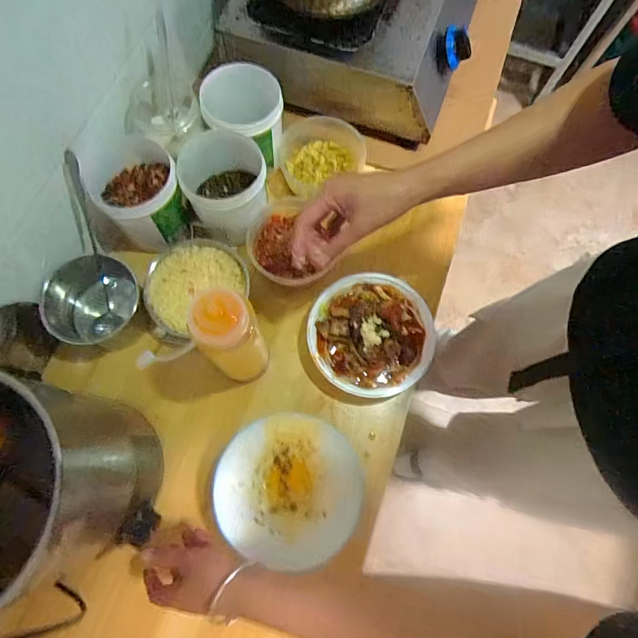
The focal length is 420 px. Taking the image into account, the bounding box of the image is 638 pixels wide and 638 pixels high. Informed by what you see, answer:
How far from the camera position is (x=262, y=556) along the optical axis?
480 millimetres

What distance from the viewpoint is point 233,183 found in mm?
628

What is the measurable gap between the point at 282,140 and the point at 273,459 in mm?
454

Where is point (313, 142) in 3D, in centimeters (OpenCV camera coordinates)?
(-0.9, -28.2, 66.8)

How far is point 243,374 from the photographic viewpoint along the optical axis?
22.04 inches

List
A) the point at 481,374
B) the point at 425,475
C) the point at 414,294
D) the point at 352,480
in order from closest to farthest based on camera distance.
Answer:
the point at 352,480
the point at 414,294
the point at 481,374
the point at 425,475

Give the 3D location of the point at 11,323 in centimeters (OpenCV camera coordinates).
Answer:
(-38.2, 0.6, 51.8)

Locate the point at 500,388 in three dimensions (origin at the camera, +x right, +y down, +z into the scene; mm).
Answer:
(396, 152, 913)

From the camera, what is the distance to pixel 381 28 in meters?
0.631

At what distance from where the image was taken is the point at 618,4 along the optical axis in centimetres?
115.6

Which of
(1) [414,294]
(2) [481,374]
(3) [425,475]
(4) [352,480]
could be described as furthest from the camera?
(3) [425,475]

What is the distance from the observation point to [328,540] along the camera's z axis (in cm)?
49.1

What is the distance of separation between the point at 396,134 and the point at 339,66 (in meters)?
0.131

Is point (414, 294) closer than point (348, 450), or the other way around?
point (348, 450)

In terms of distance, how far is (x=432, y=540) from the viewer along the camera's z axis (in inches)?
49.75

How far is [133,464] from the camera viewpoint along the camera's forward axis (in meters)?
0.468

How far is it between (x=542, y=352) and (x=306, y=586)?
0.454 meters

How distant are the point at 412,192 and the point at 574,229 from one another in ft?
4.708

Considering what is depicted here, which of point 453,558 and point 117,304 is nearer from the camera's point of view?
point 117,304

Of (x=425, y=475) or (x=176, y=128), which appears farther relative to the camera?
(x=425, y=475)

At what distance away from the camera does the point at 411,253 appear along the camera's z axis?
625mm

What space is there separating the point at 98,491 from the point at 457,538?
1.172m

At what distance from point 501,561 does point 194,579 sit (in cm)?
118.4
